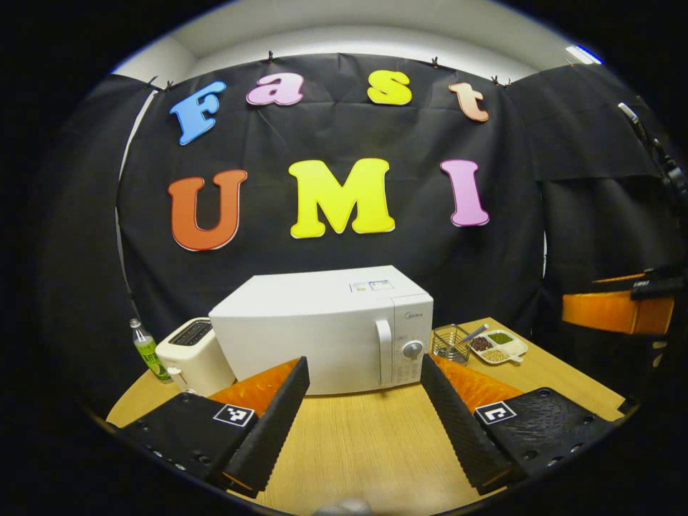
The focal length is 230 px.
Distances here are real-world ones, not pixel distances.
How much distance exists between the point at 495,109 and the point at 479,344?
1137mm

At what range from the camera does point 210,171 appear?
63.1 cm

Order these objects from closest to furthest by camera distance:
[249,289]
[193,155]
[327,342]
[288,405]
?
[288,405], [327,342], [249,289], [193,155]

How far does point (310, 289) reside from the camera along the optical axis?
448mm

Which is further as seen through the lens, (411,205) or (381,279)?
(411,205)

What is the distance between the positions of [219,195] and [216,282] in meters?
0.32

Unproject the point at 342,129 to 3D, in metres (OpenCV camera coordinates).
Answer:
(-0.017, -0.511, 0.687)

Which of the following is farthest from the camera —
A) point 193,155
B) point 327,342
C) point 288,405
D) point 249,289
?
point 193,155

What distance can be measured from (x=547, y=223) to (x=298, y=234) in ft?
3.27

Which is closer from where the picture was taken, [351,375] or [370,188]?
[351,375]

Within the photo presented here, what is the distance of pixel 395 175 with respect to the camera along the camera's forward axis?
72.4cm

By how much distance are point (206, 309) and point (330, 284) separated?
1.644 ft

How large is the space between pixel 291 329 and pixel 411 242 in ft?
1.75

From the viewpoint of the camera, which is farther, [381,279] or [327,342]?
[381,279]

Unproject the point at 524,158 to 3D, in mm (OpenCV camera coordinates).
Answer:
(766, -509, 674)

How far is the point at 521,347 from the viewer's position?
1.374 feet

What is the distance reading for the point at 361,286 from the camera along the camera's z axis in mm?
449

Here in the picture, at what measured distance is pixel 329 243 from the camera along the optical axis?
0.73m

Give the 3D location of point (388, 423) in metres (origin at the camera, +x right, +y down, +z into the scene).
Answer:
(0.068, 0.340, 0.304)

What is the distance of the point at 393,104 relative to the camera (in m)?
0.69

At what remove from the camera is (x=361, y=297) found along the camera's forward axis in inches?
15.06

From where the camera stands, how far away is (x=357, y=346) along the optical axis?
1.203 ft

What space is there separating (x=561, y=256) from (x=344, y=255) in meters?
0.88
